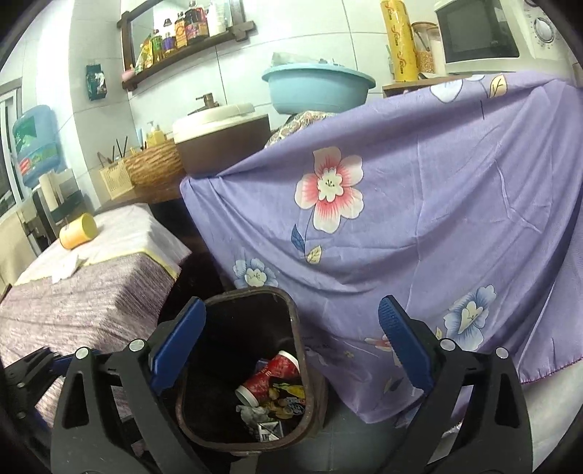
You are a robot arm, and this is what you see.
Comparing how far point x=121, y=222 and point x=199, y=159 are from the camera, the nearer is point x=121, y=222.
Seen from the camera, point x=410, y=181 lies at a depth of 28.8 cm.
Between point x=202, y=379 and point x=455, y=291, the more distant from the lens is point x=202, y=379.
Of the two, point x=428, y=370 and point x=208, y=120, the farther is point x=208, y=120.
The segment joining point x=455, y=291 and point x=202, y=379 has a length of 46.4 cm.
